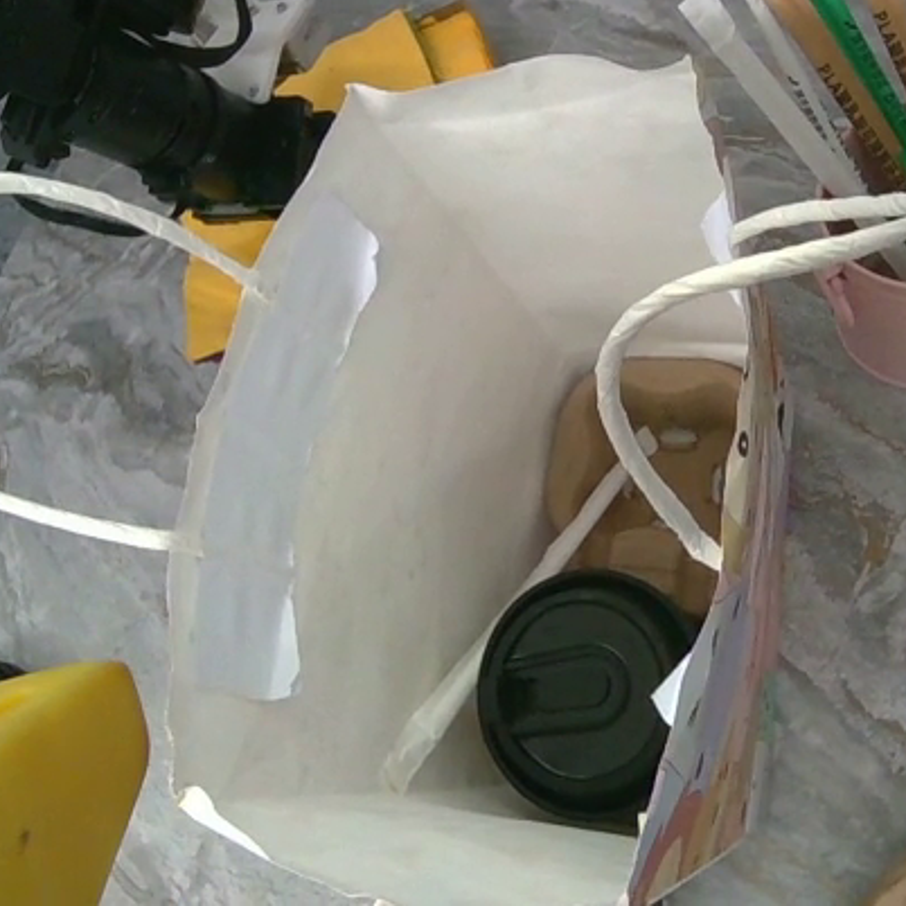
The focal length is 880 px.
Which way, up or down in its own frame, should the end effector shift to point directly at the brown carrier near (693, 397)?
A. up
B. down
B

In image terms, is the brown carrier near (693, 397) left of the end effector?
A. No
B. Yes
A

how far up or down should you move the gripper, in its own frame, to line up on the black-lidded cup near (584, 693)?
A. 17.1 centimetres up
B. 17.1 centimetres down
B

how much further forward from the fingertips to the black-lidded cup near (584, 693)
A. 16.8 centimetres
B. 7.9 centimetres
A

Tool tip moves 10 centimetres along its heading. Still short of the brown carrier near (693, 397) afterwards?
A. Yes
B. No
A

